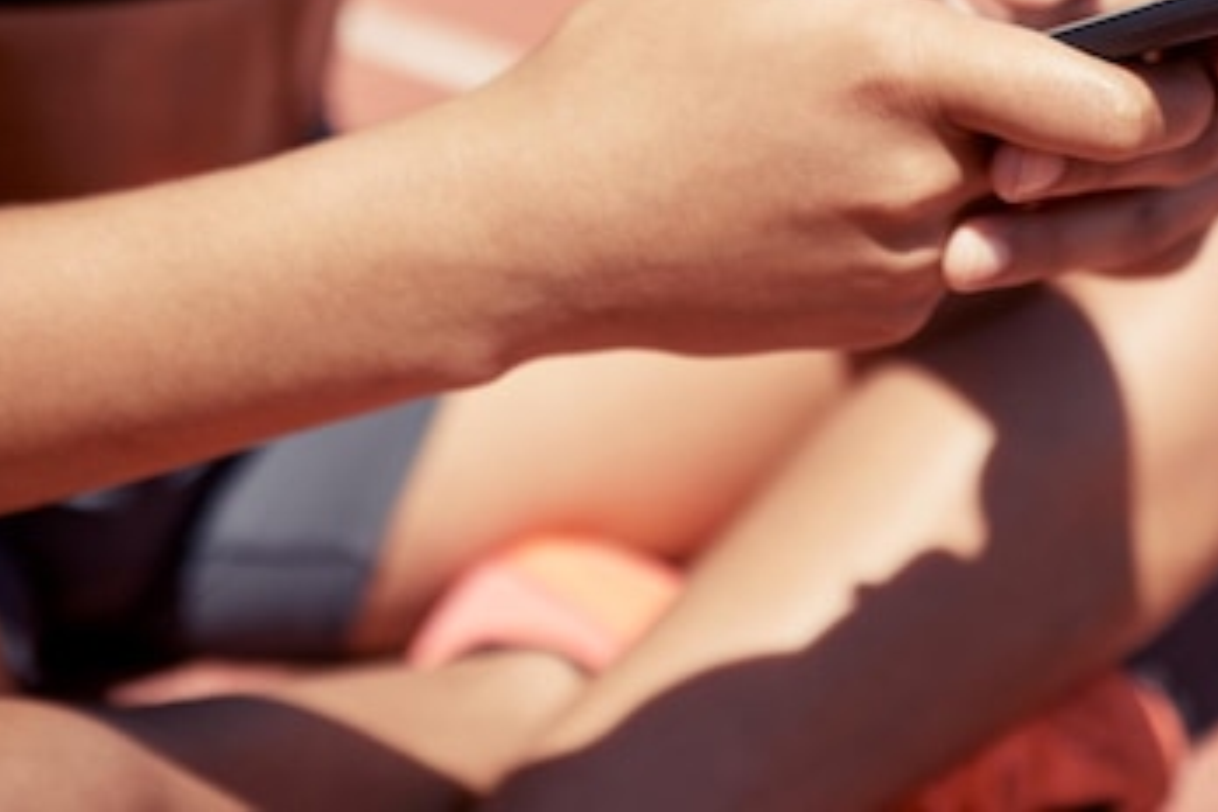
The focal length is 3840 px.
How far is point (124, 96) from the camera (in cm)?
102.5
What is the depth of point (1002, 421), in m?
0.99
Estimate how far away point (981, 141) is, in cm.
81.4
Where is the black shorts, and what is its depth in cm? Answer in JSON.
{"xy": [183, 547], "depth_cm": 106.5}
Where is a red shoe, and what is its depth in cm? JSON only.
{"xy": [547, 603], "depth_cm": 105.1}
